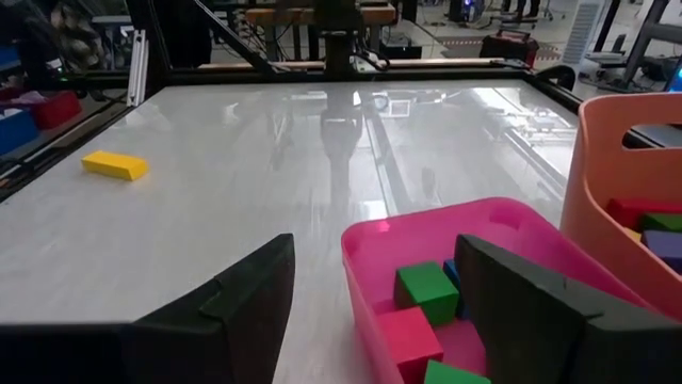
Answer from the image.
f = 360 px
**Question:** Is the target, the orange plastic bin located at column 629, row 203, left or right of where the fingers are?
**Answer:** right

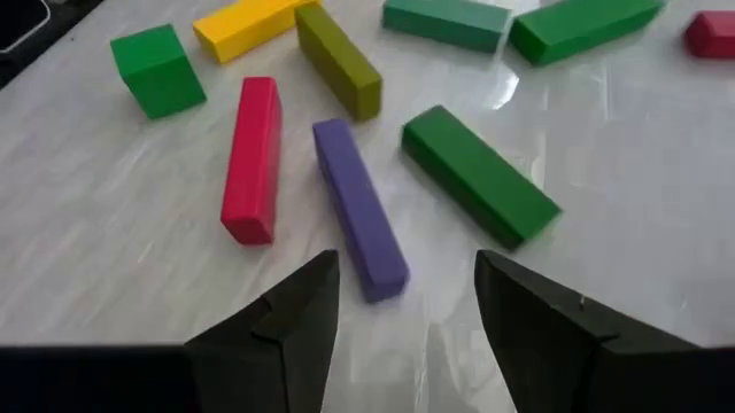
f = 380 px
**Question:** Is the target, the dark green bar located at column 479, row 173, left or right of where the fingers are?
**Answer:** right

